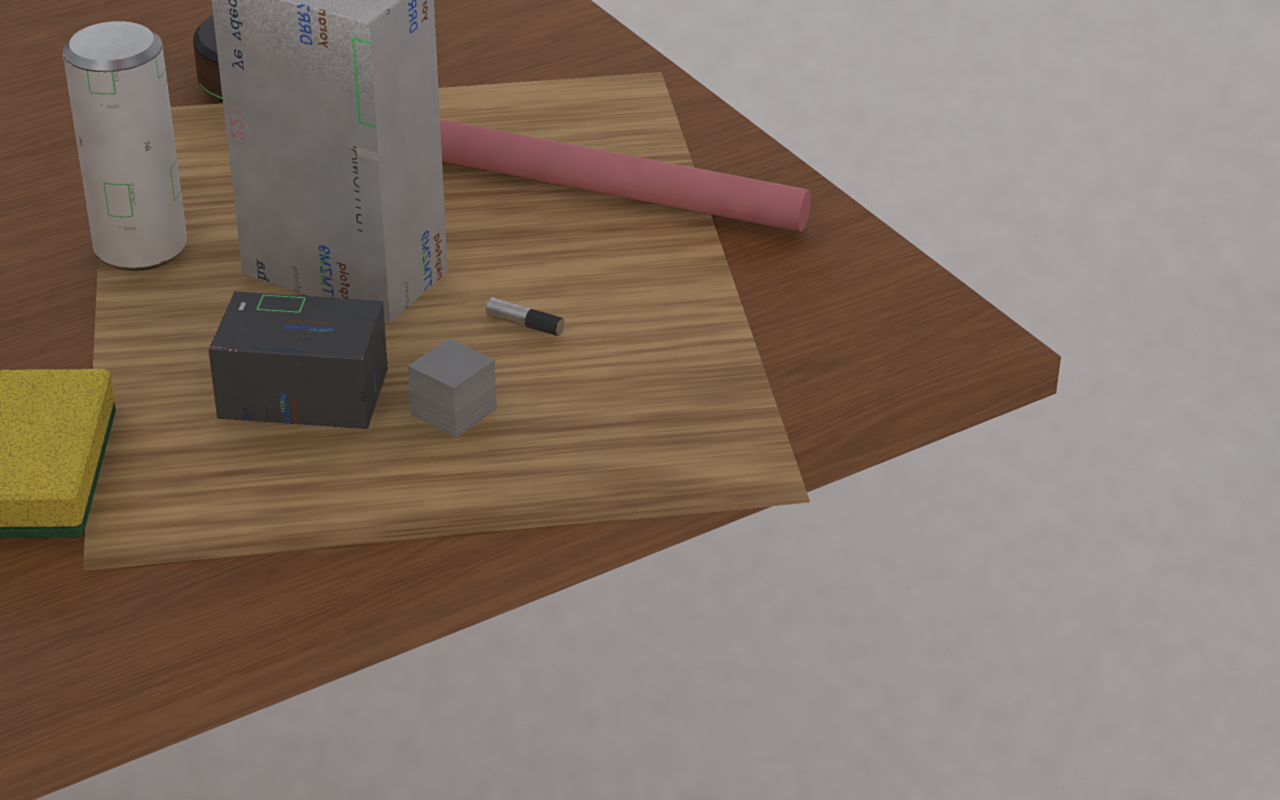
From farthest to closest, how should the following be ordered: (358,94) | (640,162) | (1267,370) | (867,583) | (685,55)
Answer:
(685,55) → (1267,370) → (867,583) → (640,162) → (358,94)

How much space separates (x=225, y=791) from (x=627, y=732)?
0.393m

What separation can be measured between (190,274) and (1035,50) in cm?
233.9

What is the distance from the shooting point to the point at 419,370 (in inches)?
47.39

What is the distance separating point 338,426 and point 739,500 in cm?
21.3

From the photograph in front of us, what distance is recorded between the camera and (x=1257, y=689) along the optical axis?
2372 millimetres

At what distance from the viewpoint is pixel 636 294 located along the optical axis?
1318mm

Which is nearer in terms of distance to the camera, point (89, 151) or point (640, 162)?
point (89, 151)

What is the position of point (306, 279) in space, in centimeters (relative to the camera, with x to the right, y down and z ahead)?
(-18.5, -6.7, 130.7)

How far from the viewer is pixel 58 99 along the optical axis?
4.907ft

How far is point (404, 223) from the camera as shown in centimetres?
127.5

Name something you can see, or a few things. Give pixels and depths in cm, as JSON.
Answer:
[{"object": "box", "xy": [299, 360], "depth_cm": 119.3}, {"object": "battery", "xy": [525, 316], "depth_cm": 128.4}]

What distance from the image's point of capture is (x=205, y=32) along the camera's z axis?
149.3cm

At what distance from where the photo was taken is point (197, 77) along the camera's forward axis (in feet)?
4.929

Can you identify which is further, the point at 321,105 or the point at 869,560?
the point at 869,560

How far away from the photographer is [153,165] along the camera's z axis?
1.297 metres

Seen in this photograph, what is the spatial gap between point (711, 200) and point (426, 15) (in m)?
0.223

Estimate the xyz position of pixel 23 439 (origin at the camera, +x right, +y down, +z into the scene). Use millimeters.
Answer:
(-305, 20, 1163)
